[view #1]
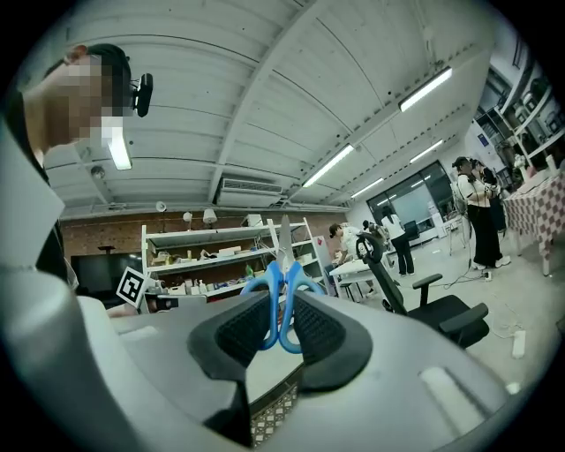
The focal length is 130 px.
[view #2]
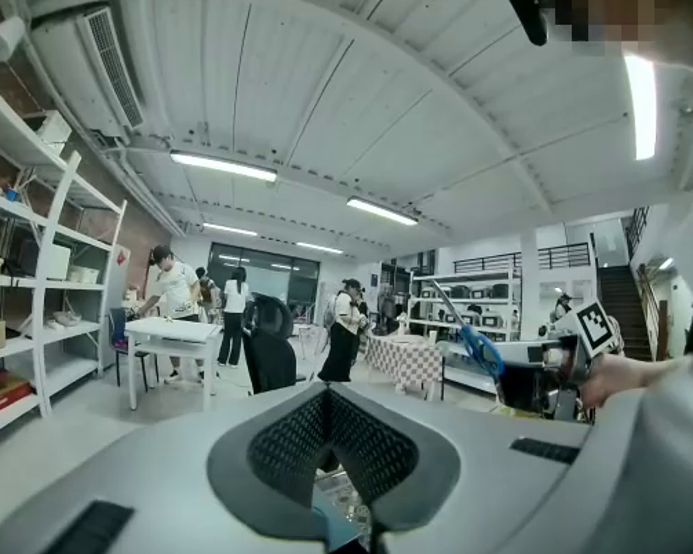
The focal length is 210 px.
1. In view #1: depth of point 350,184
Measured from the camera, point 350,184 is 3.9 metres away.
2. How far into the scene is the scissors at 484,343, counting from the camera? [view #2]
The scissors at 484,343 has a depth from the camera of 0.2 metres.
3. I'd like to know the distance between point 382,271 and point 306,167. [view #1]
Measured in 3D, the distance from point 382,271 to point 306,167 is 2.6 metres.
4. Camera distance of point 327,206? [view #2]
Point 327,206 lies at roughly 3.5 metres from the camera.
